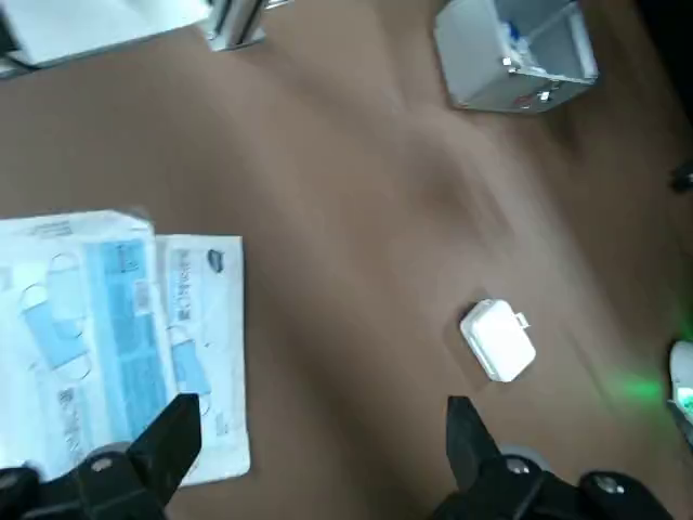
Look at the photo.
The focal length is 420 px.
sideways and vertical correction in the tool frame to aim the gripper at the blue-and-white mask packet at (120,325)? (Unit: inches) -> left: 8.0 in; down: 1.2 in
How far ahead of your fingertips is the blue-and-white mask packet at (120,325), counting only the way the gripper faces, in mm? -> ~217 mm
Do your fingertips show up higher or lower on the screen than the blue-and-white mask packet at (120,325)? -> lower
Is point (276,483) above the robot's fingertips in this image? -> no
